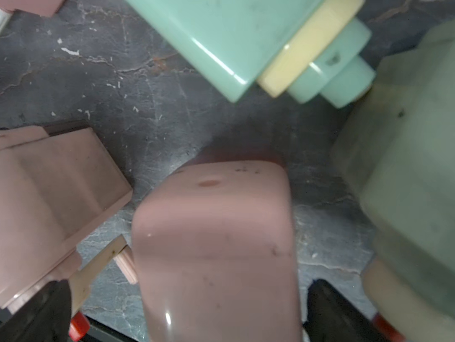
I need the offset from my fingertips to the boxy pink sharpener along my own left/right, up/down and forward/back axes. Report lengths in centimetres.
My fingers reach the boxy pink sharpener once I move 0.8cm to the right, 2.1cm up and 0.3cm back.
